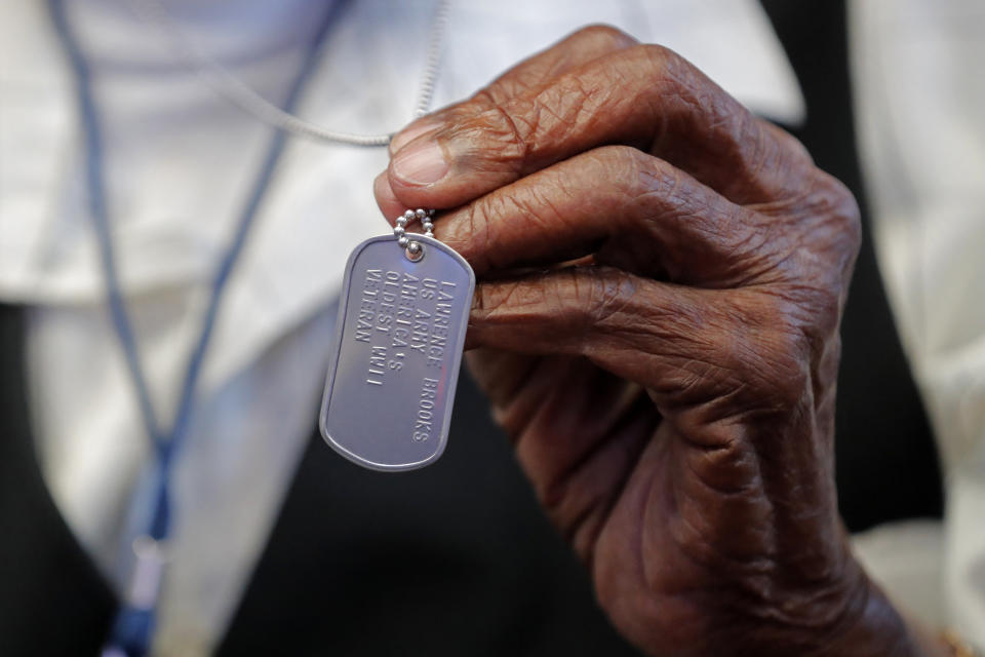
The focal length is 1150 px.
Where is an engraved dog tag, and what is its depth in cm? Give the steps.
Location: (396, 353)
Edge pixels: (376, 468), (417, 236)
Size in the image = sqrt((417 - 376)^2 + (468 - 236)^2) = 236 px
True size ≈ 5.0 cm
Distance from the camera = focal length * true size / size in the image = 1150 * 5.0 / 236 = 24.4 cm
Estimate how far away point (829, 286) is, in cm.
25.9
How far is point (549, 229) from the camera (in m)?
0.235
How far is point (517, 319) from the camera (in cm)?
23.8
